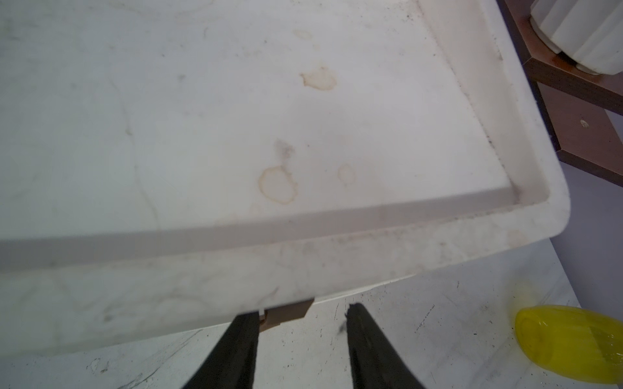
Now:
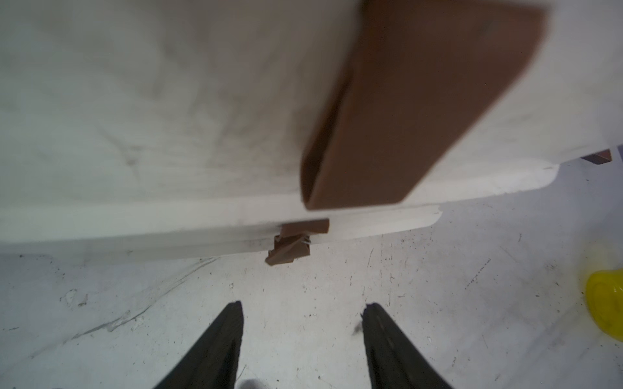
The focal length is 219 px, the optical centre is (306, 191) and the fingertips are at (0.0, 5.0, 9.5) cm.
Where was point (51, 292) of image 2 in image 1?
[79, 362]
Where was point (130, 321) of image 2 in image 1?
[142, 383]
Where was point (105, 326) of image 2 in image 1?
[122, 388]
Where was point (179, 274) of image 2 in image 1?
[182, 338]
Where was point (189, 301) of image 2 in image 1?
[190, 361]
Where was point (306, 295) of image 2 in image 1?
[285, 348]
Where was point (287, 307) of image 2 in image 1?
[269, 360]
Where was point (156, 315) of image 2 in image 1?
[163, 375]
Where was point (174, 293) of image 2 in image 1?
[178, 355]
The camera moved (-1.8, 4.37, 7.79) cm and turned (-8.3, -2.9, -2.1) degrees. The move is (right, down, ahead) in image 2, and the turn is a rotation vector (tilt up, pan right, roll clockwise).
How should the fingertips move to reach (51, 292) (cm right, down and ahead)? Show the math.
Match in image 1: (79, 362)
Lens distortion: small
Without the rotation = (79, 362) rotated by (8.3, 2.9, 2.1) degrees = (114, 303)
Parallax in x = 114 - 51 = 63 px
Pixels from centre = 114 - 306 = -192 px
Depth = (focal length · move right - pixels from centre · move ahead) / parallax = (219 · (-1.8) - (-192) · 7.79) / 63 = (-394.2 - (-1495.68)) / 63 = 1101.48 / 63 = 17.5 cm
Right of the camera ≈ -20.5 cm
Down from the camera ≈ 7.7 cm
Offset = (right, down, depth) - fingertips = (-20.5, 7.7, 17.5) - (0.0, 5.0, 9.5) = (-20.5, 2.7, 8.0) cm
Between the fingers? no
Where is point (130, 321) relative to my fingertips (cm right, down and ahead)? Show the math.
Match in image 1: (142, 383)
Lens distortion: small
Without the rotation = (142, 383) rotated by (8.3, 2.9, 2.1) degrees = (168, 323)
Parallax in x = 168 - 130 = 38 px
Pixels from centre = 168 - 306 = -138 px
Depth = (focal length · move right - pixels from centre · move ahead) / parallax = (219 · (-1.8) - (-138) · 7.79) / 38 = (-394.2 - (-1075.02)) / 38 = 680.82 / 38 = 17.9 cm
Right of the camera ≈ -14.4 cm
Down from the camera ≈ 10.0 cm
Offset = (right, down, depth) - fingertips = (-14.4, 10.0, 17.9) - (0.0, 5.0, 9.5) = (-14.4, 5.0, 8.4) cm
Between the fingers? no
